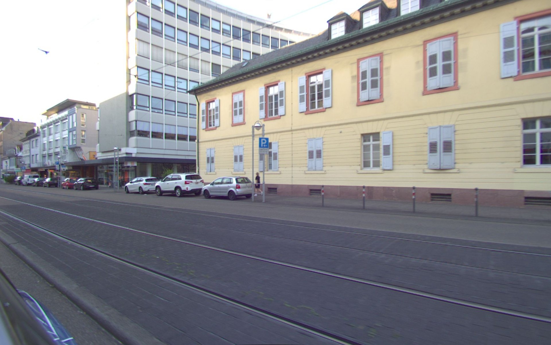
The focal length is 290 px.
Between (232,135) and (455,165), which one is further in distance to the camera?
(232,135)

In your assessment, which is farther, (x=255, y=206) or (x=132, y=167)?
(x=132, y=167)

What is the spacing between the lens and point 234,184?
57.2ft

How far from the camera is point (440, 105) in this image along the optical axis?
1377 cm

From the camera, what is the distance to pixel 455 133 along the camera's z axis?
1337 cm

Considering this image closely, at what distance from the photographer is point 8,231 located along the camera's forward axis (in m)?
7.37

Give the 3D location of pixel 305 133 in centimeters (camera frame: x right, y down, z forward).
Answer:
(222, -240, 1865)

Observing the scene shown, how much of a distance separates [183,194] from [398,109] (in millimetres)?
15023

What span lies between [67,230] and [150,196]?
15937 millimetres

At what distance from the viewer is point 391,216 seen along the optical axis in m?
10.6

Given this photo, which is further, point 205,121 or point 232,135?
point 205,121

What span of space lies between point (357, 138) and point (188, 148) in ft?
93.0

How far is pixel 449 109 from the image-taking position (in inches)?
531

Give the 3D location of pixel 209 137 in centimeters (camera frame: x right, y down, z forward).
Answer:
(-546, -291, 2511)

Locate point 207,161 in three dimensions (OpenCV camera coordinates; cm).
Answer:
(-563, -88, 2517)

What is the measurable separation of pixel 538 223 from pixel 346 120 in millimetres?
9949

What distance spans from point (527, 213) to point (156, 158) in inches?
1335

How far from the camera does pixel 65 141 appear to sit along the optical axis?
175ft

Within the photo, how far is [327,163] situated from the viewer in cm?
1762

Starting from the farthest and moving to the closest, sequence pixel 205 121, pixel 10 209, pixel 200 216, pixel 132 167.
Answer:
1. pixel 132 167
2. pixel 205 121
3. pixel 10 209
4. pixel 200 216

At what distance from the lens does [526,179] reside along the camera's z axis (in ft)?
38.7

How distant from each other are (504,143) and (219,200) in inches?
576

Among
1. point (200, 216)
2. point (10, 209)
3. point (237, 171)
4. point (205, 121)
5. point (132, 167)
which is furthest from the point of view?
point (132, 167)
